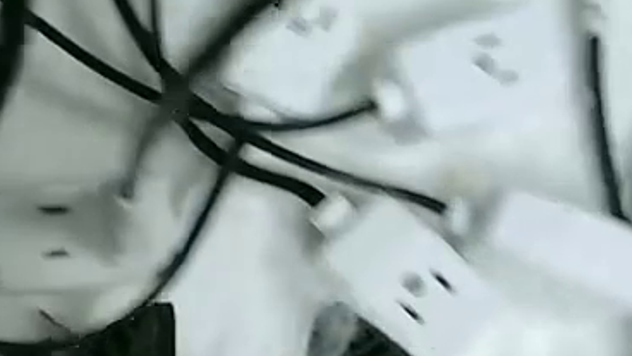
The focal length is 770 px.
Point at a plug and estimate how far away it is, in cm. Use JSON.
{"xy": [394, 269], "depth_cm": 20.3}
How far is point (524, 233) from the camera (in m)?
0.201
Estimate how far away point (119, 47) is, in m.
0.228
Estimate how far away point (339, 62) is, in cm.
22.4
